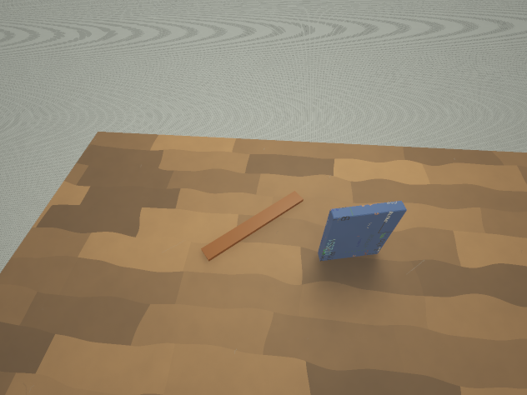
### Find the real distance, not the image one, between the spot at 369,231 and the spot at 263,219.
15cm

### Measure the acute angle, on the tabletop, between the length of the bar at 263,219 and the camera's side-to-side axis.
36 degrees

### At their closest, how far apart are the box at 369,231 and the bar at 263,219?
8cm

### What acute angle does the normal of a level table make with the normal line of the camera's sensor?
37 degrees

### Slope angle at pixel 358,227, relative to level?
90 degrees

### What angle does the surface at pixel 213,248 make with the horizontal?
0 degrees

